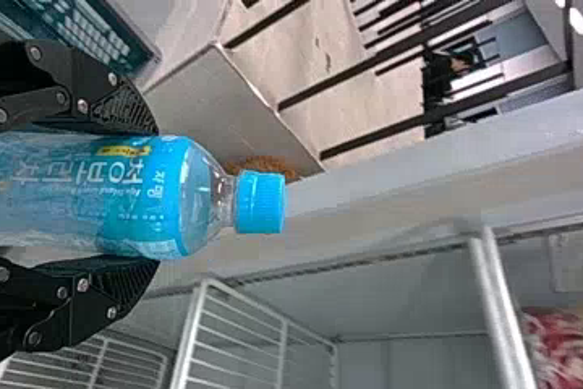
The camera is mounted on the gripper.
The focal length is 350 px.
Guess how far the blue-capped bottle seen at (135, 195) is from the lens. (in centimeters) 15.8 centimeters
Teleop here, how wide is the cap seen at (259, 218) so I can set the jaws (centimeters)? 2.3 centimeters
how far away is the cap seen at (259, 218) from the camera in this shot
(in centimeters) 17.2 centimeters
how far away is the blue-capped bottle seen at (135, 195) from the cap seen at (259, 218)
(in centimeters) 5.9 centimeters
